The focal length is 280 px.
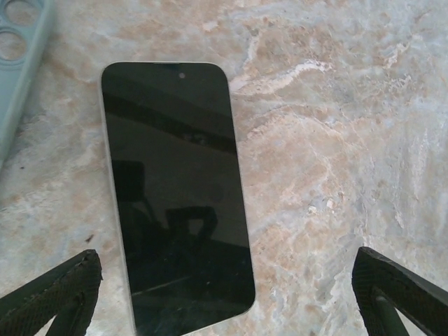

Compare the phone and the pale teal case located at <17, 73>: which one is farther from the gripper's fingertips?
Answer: the pale teal case
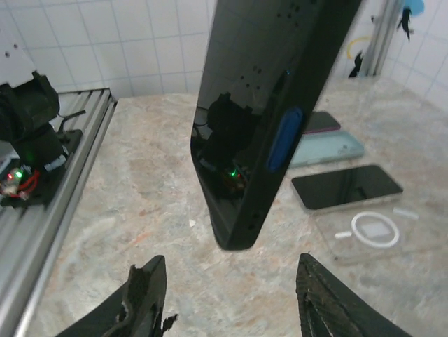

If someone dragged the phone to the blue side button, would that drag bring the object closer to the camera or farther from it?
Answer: closer
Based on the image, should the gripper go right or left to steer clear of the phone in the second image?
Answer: left
